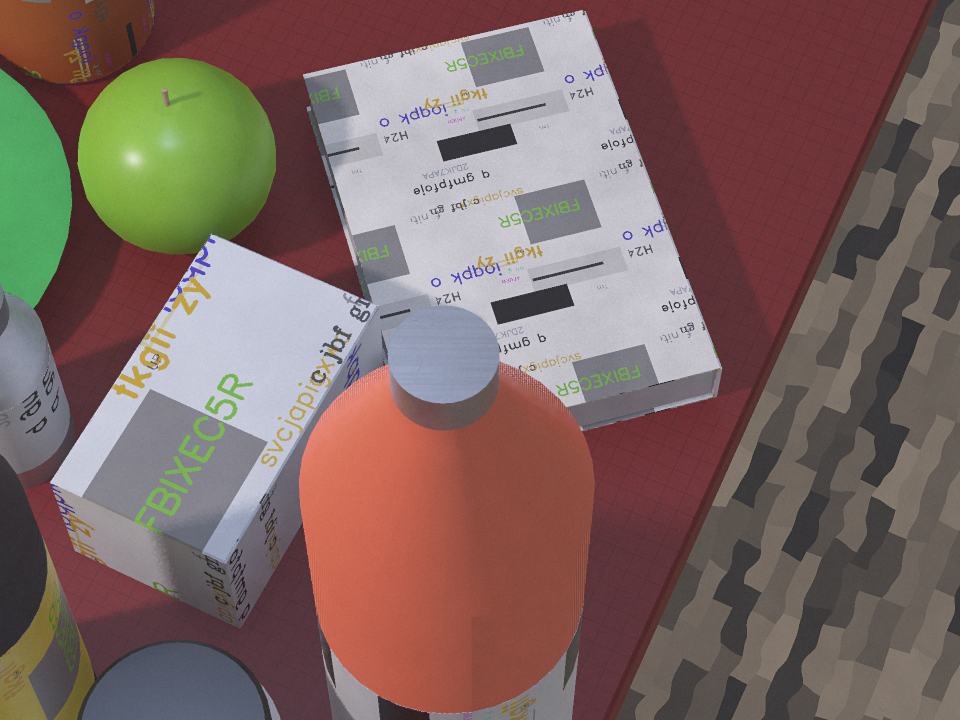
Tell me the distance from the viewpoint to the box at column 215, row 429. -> 897 mm
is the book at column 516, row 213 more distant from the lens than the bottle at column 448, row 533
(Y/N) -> Y
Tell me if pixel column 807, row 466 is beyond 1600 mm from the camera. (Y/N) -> Y
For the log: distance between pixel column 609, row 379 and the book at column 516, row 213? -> 88 mm
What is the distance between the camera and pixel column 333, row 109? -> 1015 mm
